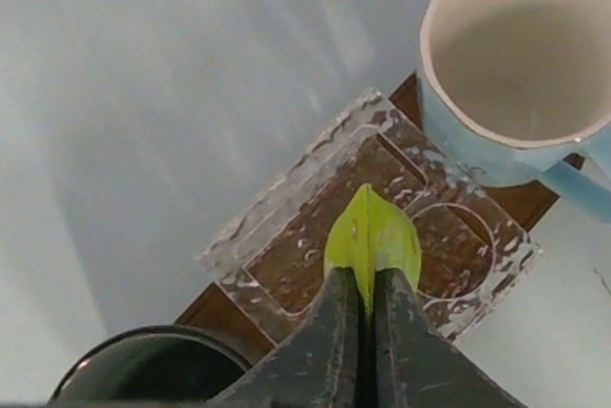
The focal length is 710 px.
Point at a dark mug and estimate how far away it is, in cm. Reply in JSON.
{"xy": [162, 362], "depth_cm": 28.7}
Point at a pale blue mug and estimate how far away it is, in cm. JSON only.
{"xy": [532, 40], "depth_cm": 31.1}
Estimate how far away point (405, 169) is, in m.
0.287
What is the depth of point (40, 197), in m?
0.393
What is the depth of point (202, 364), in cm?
28.7
